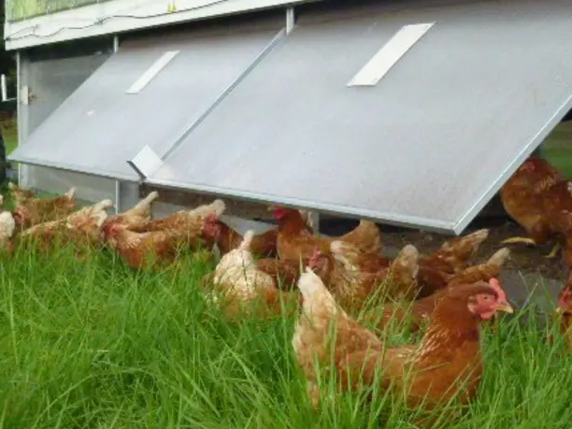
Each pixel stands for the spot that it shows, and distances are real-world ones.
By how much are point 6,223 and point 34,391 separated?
204cm

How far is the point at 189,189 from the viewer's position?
12.9ft

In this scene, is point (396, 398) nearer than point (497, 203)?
Yes

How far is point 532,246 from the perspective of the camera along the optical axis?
15.8ft

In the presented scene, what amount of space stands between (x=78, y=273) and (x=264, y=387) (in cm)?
178

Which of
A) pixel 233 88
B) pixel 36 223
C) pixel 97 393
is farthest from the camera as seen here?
pixel 36 223

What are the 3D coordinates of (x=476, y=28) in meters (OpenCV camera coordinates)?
(0.63, -0.62, 3.42)

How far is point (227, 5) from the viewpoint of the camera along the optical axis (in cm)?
513

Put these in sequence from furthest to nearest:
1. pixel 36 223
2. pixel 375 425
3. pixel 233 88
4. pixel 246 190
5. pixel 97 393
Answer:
1. pixel 36 223
2. pixel 233 88
3. pixel 246 190
4. pixel 97 393
5. pixel 375 425

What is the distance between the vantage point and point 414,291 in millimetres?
3552

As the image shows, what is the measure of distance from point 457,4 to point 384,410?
1.87 metres

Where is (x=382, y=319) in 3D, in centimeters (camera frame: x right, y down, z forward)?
(29, 31, 306)

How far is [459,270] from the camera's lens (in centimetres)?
392

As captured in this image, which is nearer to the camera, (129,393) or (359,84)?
(129,393)

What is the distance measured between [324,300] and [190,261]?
145cm

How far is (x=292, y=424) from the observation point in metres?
2.10

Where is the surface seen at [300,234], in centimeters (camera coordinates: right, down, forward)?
(6, 8, 433)

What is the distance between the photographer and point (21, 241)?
4419 millimetres

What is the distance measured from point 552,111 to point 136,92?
3.30 meters

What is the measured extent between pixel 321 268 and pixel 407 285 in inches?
12.5

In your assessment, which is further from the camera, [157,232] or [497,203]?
[497,203]

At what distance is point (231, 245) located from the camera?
450 centimetres

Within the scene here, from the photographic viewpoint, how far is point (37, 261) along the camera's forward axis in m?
4.18
